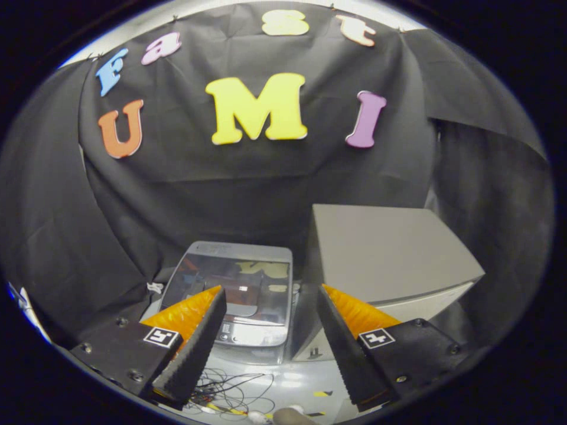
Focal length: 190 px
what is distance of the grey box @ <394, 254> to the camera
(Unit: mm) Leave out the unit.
284
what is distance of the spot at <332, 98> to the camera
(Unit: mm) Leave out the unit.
579
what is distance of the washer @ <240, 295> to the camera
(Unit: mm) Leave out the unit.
448
